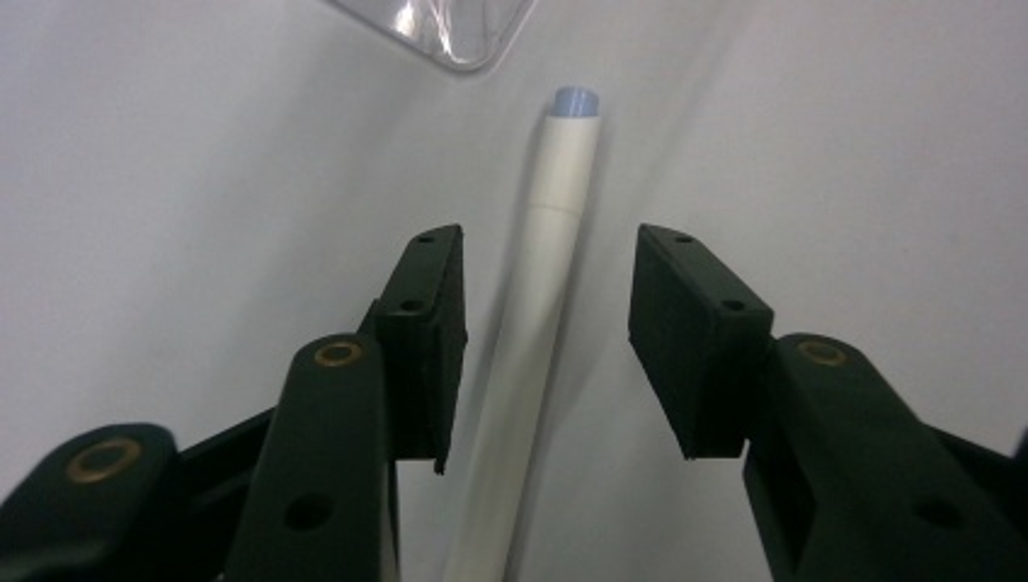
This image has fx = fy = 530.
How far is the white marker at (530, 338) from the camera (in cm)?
12.3
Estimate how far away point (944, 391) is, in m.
0.126
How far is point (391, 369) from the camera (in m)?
0.078
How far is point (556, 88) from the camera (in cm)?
13.1
